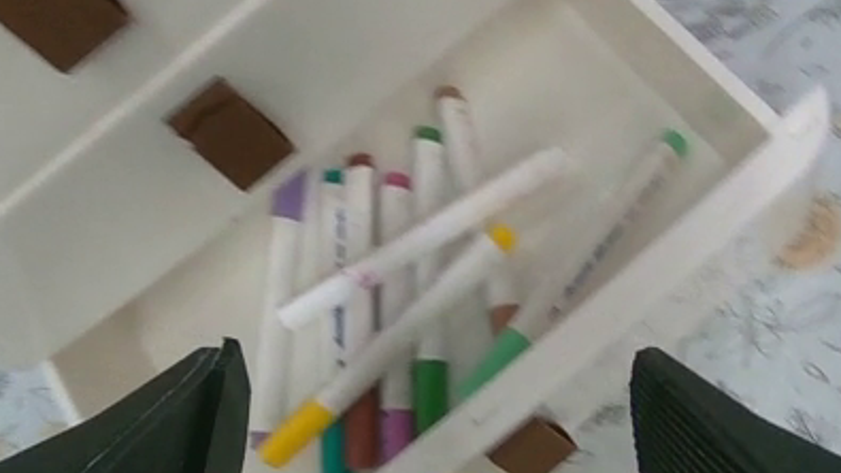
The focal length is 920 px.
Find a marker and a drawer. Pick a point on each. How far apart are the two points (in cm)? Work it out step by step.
Marker: at (458, 280), depth ≈ 33.8 cm
Drawer: at (584, 73), depth ≈ 36.1 cm
Offset across the image ≈ 9.4 cm
Depth offset = 36.1 - 33.8 = 2.3 cm
Straight-line distance = √(offset across the image² + depth offset²) = √(9.4² + 2.3²) = 9.7 cm
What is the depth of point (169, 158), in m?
0.267
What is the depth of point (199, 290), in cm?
38.7
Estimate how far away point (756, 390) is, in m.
0.317
